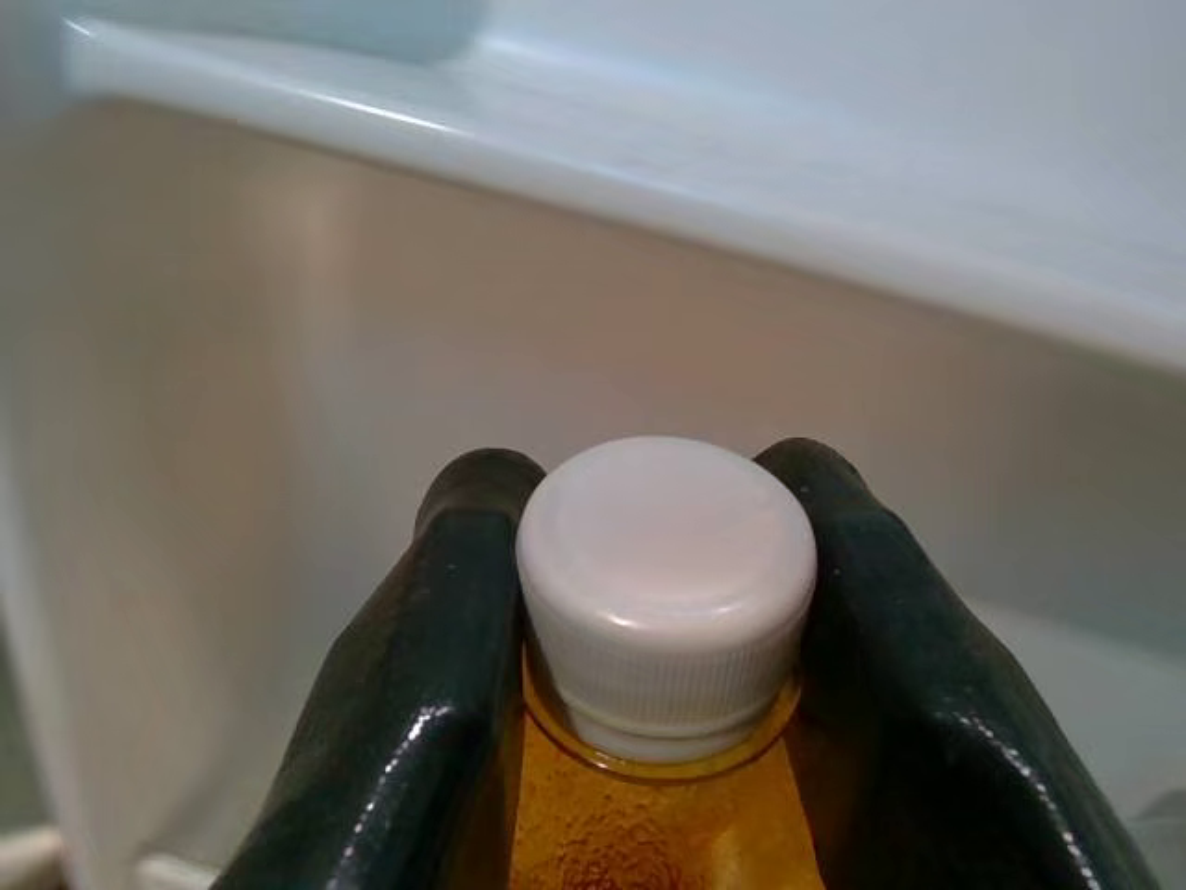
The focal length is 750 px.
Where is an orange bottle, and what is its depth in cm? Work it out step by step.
Location: (669, 555)
Endpoints: (529, 663), (794, 663)
Apparent size = 794 - 529 = 265 px
Real size ~ 2.4 cm
Depth = focal length * real size / apparent size = 750 * 2.4 / 265 = 6.8 cm
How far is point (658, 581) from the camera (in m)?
0.064
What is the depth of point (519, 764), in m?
0.066
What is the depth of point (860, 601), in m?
0.064
